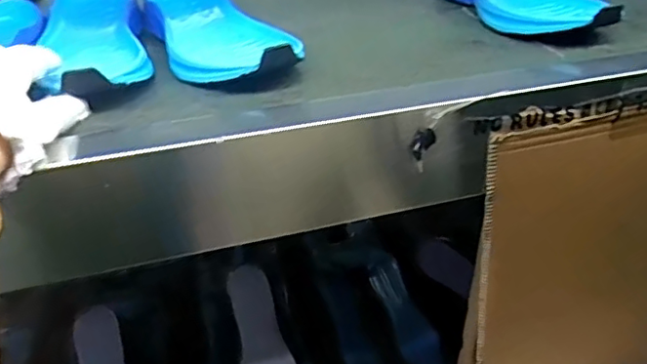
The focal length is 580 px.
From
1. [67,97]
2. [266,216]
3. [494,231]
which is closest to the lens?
[67,97]

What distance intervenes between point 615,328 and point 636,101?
1.201ft

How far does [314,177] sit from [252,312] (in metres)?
0.230

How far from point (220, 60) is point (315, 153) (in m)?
0.408

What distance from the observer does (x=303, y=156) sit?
0.897 meters

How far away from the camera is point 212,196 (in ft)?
3.176

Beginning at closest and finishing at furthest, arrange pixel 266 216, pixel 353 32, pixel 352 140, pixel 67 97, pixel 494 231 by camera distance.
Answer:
pixel 67 97 < pixel 494 231 < pixel 353 32 < pixel 352 140 < pixel 266 216

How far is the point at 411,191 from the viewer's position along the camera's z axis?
2.690 feet

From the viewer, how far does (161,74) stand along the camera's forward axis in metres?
0.539

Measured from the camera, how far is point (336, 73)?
1.703 feet

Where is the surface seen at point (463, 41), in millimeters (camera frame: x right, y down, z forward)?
(140, -139, 570)

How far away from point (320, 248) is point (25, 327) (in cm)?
48.4

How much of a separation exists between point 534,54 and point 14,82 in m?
0.434

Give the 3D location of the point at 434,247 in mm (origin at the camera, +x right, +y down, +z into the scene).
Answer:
(182, 107, 922)

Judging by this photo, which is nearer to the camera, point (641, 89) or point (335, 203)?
point (641, 89)

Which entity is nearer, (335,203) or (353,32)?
(353,32)

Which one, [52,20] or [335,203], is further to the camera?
[335,203]

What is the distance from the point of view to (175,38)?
552 mm

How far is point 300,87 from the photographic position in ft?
1.649

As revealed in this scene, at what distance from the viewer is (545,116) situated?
0.472 m

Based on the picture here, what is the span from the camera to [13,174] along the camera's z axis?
1.224ft

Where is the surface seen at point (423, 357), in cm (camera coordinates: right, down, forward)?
(14.7, 25.7, 82.6)

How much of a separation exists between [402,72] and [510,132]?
110mm
